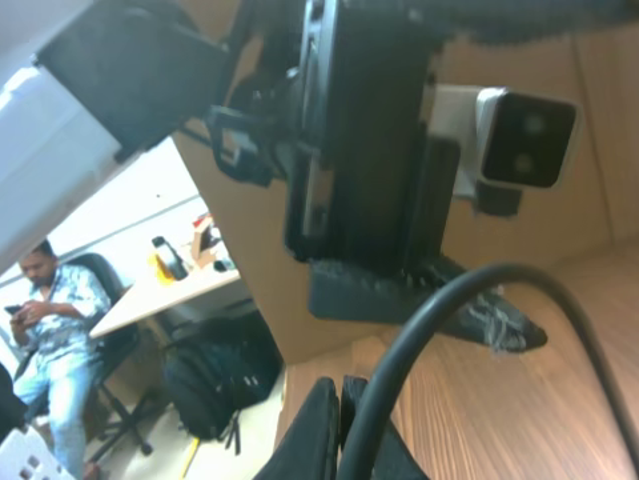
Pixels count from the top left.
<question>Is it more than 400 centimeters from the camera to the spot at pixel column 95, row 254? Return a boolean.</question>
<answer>False</answer>
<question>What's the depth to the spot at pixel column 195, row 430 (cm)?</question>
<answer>221.7</answer>
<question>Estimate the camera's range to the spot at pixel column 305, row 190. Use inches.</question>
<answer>6.4</answer>
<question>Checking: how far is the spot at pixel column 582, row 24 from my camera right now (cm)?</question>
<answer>9.5</answer>
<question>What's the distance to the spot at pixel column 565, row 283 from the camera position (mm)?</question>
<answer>725</answer>
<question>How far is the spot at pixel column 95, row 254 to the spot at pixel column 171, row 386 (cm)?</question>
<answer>87.4</answer>
